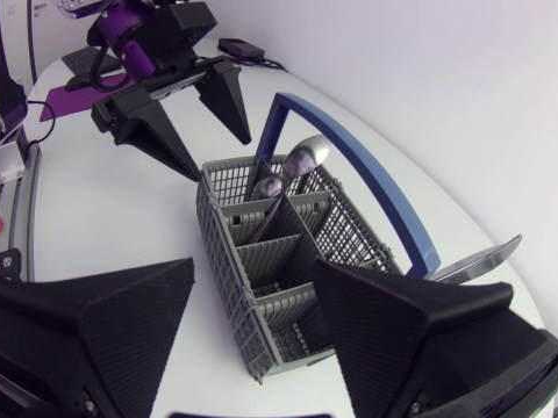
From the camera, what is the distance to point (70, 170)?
36.5 cm

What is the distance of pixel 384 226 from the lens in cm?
46.2

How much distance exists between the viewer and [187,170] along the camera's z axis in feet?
0.660

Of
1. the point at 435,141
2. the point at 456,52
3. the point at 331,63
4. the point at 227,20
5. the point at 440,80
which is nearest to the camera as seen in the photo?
the point at 456,52

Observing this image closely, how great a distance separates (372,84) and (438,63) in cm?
23.9

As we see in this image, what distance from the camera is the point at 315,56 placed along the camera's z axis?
2.816 feet

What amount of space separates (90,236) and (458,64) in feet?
2.836

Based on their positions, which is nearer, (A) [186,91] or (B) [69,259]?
(B) [69,259]

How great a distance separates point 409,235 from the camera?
138 millimetres

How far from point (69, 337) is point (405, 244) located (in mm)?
155

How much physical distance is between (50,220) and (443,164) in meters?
0.891

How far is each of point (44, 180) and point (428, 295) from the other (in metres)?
0.531

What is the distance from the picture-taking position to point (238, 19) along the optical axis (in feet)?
3.684

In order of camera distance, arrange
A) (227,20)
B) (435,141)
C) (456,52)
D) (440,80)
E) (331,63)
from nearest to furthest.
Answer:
(456,52), (440,80), (435,141), (331,63), (227,20)

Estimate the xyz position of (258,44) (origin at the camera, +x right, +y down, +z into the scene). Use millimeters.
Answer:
(-83, -782, 1082)

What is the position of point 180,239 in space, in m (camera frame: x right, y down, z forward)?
(-0.133, 0.043, 0.341)

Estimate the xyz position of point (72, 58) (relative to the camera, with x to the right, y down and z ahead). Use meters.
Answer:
(-0.887, -0.652, 0.742)

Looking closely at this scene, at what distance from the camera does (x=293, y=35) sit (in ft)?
2.955

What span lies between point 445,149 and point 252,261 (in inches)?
25.17

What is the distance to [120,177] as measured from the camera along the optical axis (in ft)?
1.272

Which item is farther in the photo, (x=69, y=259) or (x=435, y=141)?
(x=435, y=141)

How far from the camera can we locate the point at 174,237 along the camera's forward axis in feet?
1.118

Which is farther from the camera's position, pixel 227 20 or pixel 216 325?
pixel 227 20
